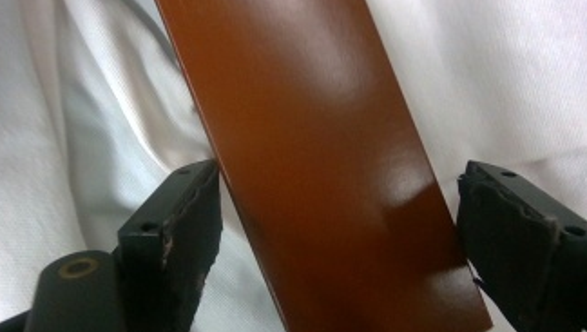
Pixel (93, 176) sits 15.0 cm from the camera.
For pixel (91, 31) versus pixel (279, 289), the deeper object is pixel (91, 31).
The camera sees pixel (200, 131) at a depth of 14.2 cm.
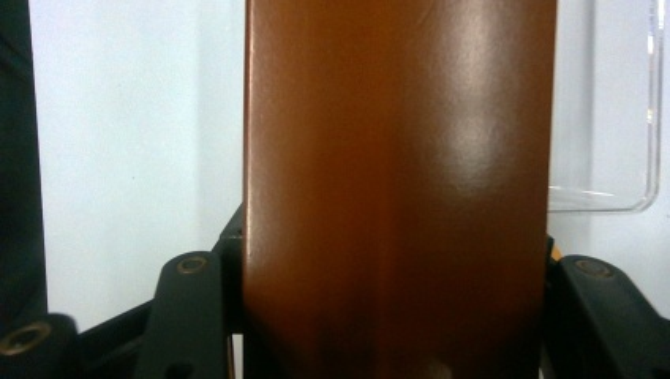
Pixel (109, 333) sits 6.5 cm from the camera.
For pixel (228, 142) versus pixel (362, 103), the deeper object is pixel (228, 142).
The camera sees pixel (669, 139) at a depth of 21.1 cm.
